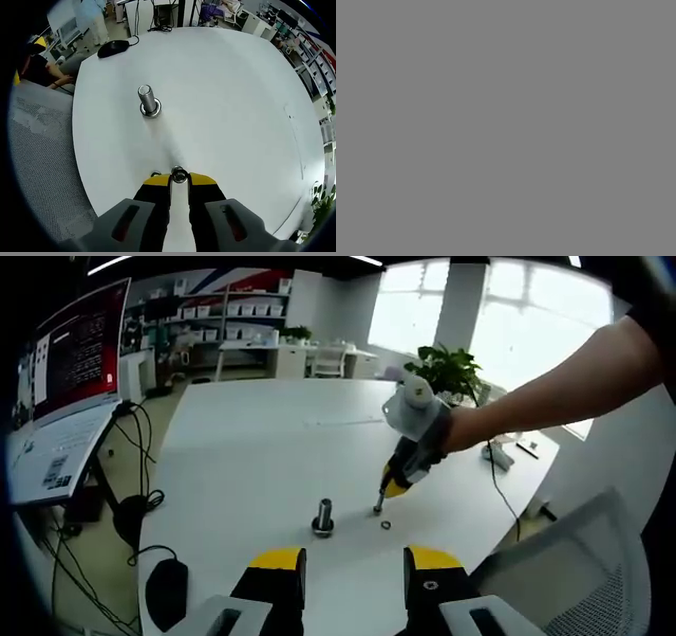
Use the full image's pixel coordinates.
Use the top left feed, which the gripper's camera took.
Input: How long would a straight line from the point at (96, 174) to the white counter located at (236, 105) be, in centimeters? Format: JSON
Output: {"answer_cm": 32.4}
Input: In this picture, how far from the camera is the white counter located at (236, 105), in centimeters? Format: JSON
Output: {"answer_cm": 21.5}
Input: Depth of the point at (88, 102) from the viewer, in centimeters? Format: JSON
Output: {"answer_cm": 20.5}
Input: is the point at (131, 146) more distant from the lens than the point at (146, 43)
Format: JSON
Output: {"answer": false}
Input: Looking at this photo, is the point at (137, 45) or the point at (148, 177) farther from where the picture was taken? Format: JSON
Output: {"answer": "point at (137, 45)"}
Input: What's the depth to the point at (214, 110), in centimeters? Format: JSON
Output: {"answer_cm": 20.8}
